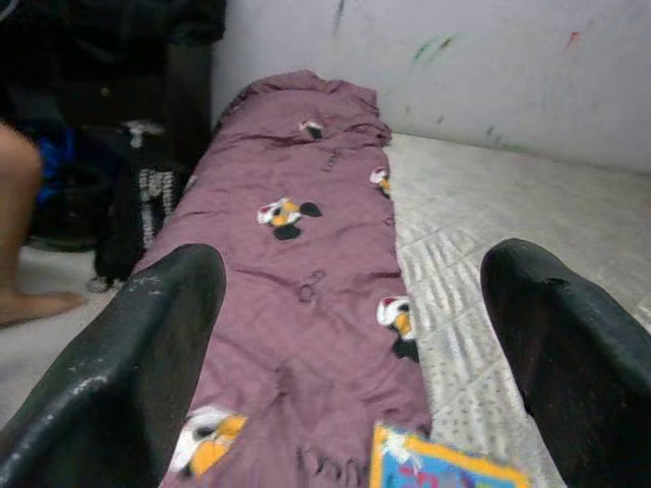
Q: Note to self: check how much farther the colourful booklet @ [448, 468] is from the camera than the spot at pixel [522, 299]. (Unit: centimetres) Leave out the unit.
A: 33.8
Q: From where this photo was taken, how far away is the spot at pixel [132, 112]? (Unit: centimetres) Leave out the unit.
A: 101.3
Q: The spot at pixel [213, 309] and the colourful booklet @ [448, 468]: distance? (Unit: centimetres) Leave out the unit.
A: 41.5
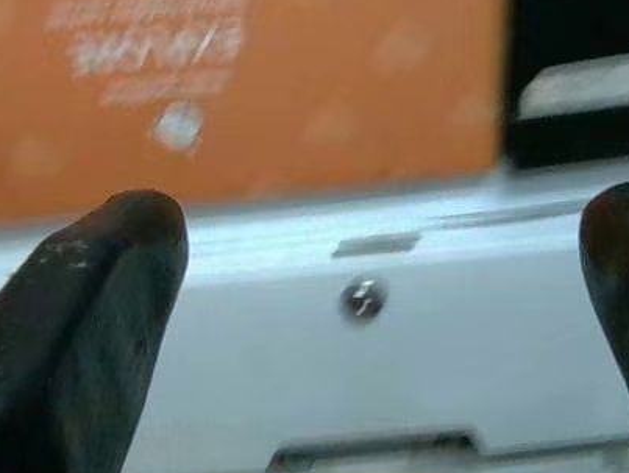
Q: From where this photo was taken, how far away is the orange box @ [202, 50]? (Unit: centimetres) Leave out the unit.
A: 25.4
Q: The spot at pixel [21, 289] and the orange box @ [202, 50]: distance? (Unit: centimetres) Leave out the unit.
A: 20.4
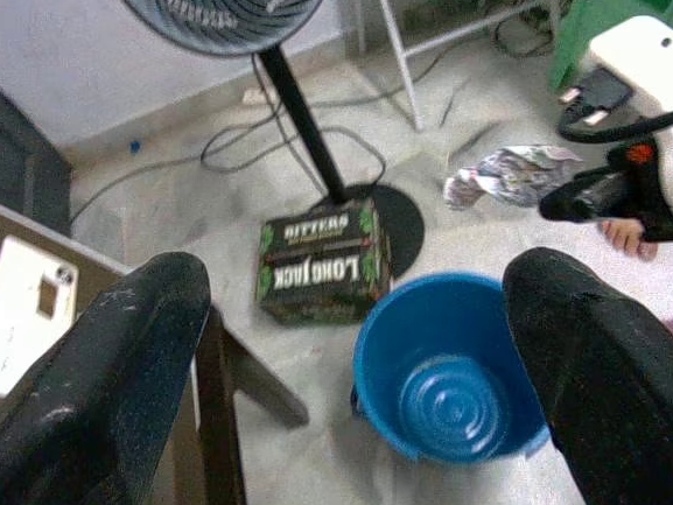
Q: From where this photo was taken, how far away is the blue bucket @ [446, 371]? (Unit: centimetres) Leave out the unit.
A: 82.9
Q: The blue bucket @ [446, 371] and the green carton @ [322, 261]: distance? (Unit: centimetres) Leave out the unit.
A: 28.8
